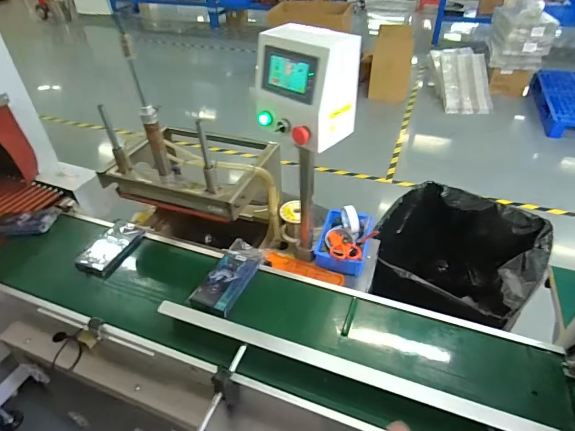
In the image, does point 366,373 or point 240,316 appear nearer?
point 366,373

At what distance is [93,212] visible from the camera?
1.248 metres

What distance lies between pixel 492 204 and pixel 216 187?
3.479ft

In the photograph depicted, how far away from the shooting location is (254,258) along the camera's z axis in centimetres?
95.4

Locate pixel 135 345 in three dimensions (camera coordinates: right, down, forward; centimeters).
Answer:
(-33.0, 28.3, 81.7)

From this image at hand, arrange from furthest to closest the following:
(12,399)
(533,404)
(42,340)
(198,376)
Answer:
(12,399)
(42,340)
(198,376)
(533,404)

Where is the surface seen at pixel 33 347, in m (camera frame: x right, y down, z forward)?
(-0.583, 0.302, 0.861)

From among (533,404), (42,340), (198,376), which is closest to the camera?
(533,404)

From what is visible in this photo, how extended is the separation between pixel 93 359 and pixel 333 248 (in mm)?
636

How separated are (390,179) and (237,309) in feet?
6.056

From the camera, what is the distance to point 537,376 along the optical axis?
2.278 feet

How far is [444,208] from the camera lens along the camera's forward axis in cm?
148.8

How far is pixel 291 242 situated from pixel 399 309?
0.387 metres

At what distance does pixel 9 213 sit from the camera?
1130mm

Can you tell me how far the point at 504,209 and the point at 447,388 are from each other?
886 mm

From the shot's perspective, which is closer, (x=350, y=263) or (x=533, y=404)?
(x=533, y=404)

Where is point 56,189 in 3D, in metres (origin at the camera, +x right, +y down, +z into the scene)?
(-0.745, -0.083, 1.211)

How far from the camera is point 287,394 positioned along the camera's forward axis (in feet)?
2.350

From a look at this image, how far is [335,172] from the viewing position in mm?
2558

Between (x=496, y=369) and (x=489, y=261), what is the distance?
2.794 feet

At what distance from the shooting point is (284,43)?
2.325 ft

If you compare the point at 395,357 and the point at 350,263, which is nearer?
the point at 395,357

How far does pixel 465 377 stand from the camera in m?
0.710
